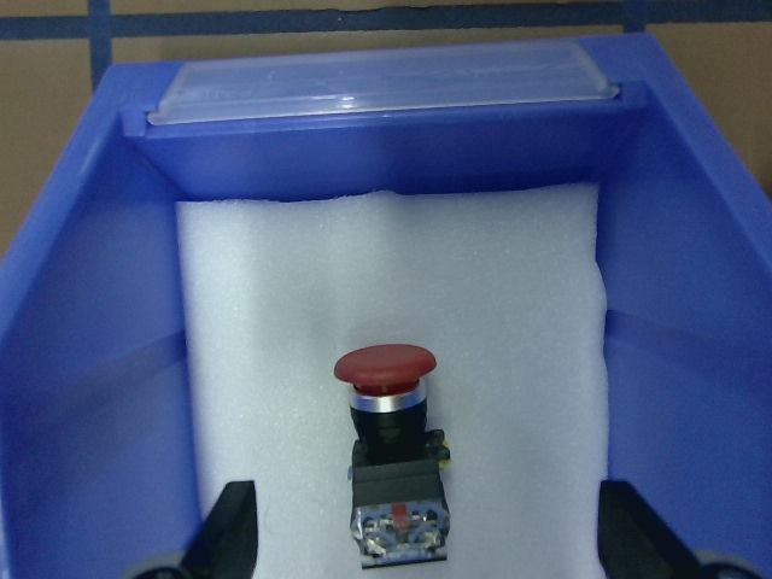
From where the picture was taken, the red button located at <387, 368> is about one hundred ninety-seven millimetres away.
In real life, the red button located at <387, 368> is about thirty-six millimetres long.
